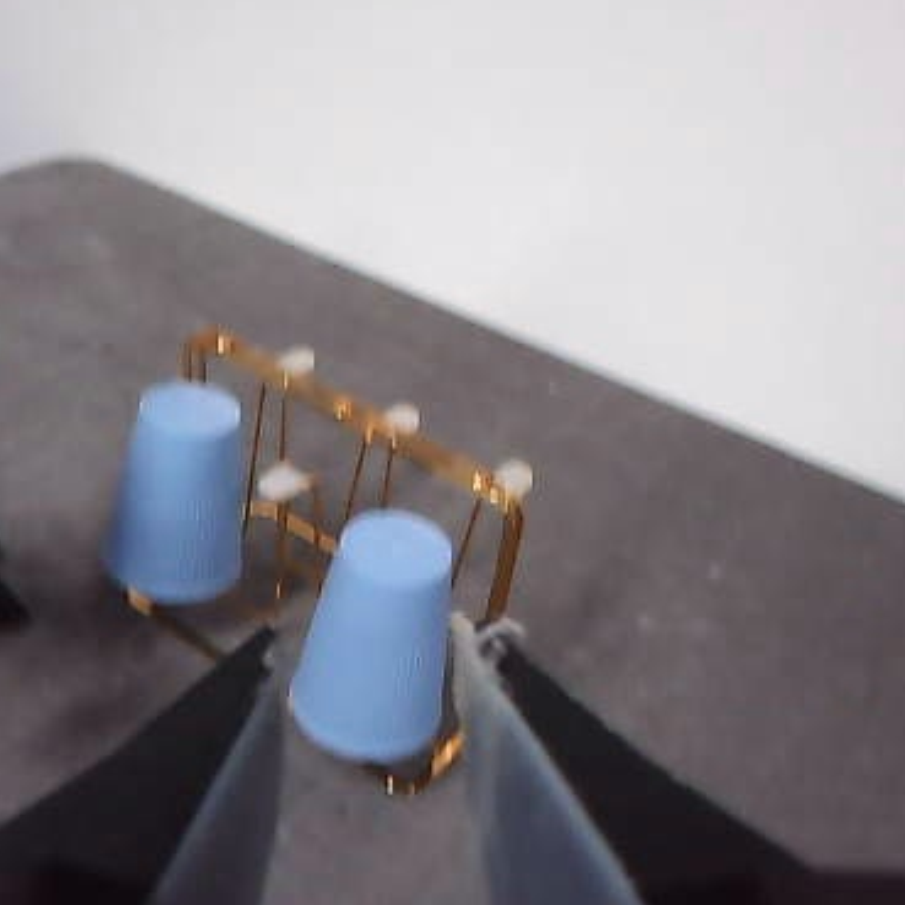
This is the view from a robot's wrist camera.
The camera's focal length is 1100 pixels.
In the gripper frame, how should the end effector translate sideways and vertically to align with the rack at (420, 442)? right 1.4 cm; down 13.5 cm
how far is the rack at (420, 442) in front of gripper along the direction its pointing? roughly 42.3 cm
